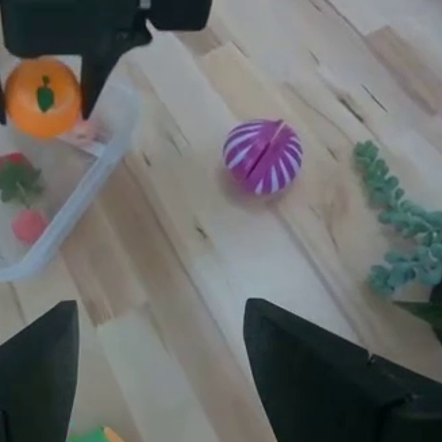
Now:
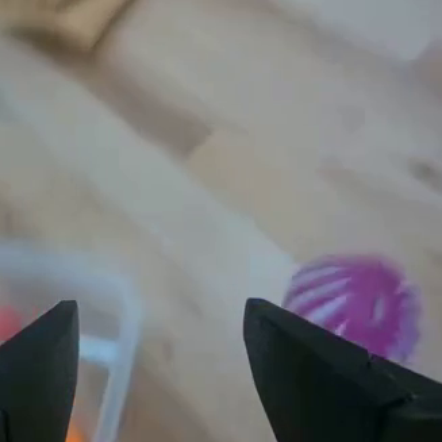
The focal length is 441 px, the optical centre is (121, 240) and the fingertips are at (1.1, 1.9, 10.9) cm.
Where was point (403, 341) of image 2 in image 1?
[284, 173]
